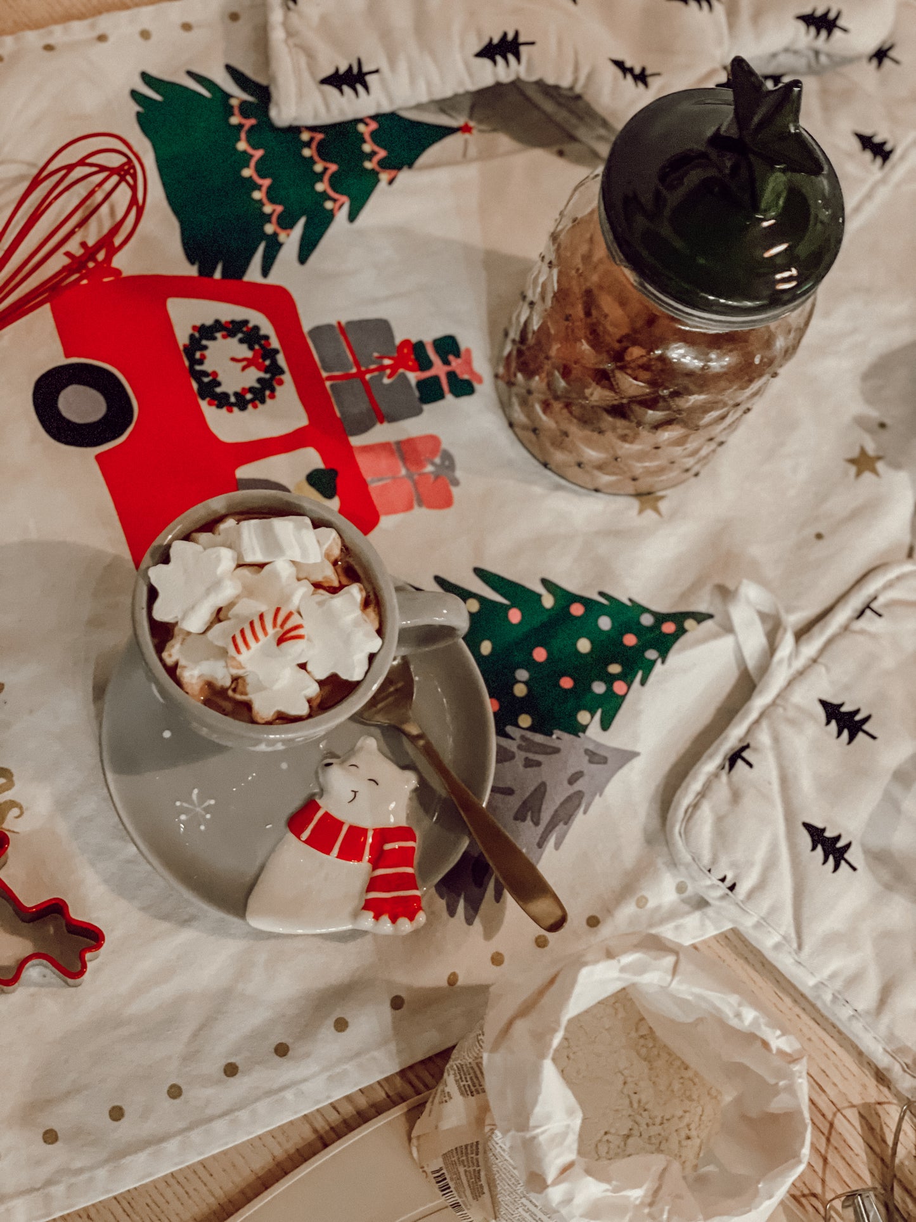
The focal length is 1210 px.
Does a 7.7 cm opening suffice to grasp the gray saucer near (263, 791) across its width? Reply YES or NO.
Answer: NO
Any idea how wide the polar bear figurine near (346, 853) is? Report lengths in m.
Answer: 0.058 m
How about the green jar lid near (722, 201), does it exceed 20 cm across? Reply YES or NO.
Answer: NO
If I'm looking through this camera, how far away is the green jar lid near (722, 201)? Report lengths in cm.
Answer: 41.1 cm
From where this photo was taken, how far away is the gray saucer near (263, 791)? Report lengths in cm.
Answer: 47.9 cm
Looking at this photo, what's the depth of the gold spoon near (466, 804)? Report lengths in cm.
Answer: 47.9 cm
